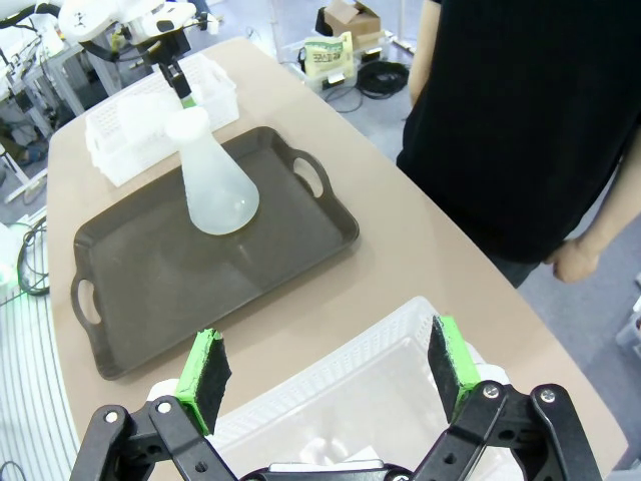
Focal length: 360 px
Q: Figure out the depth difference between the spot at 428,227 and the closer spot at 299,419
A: 11.3 centimeters
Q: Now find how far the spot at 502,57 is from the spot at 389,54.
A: 214.4 centimeters
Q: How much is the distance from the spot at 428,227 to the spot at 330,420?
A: 27.8 centimeters
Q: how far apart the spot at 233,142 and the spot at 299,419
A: 43.0 centimeters
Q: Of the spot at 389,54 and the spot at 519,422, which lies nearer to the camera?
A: the spot at 519,422
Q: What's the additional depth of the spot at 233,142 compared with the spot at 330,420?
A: 20.7 centimeters
